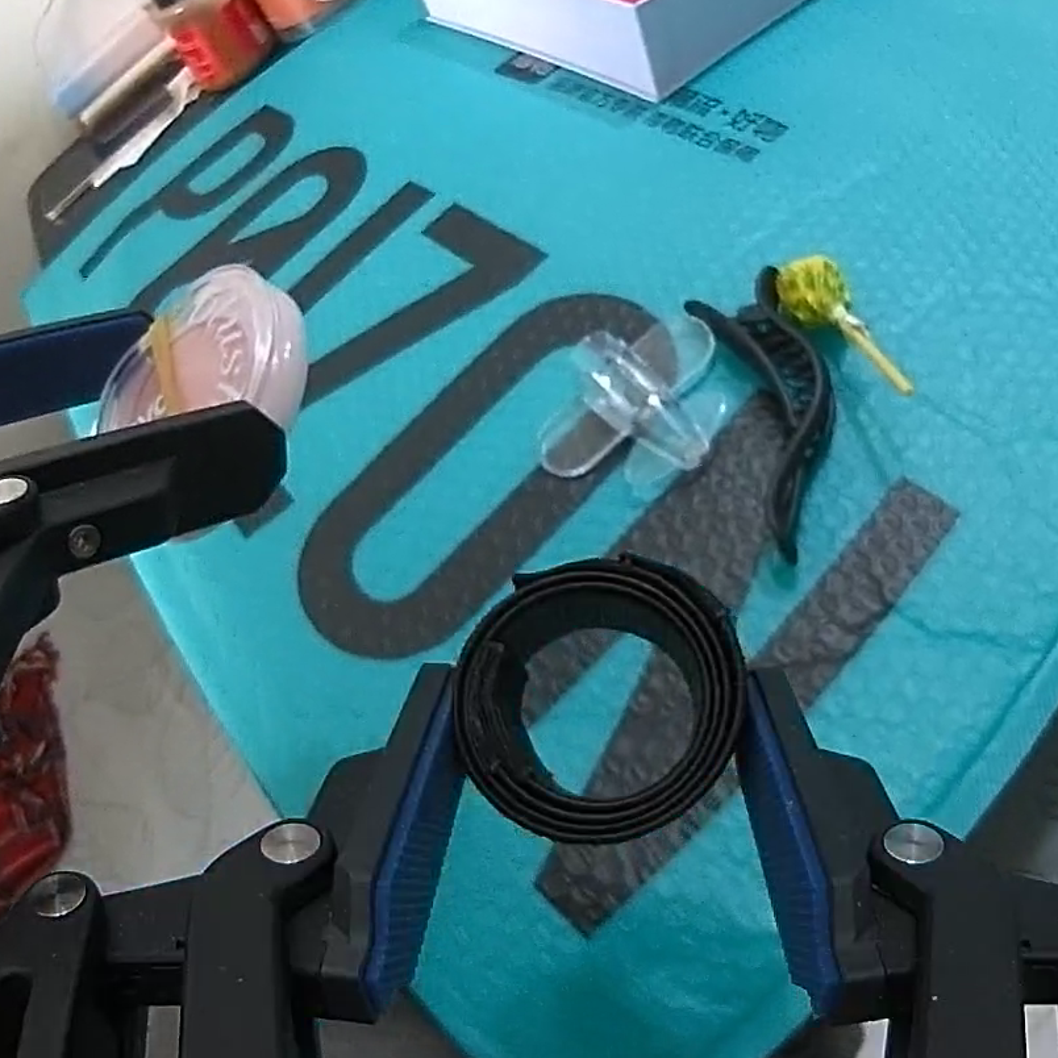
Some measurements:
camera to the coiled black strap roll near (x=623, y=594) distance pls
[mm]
116 millimetres

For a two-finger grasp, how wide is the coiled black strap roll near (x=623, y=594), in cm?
4.1 centimetres

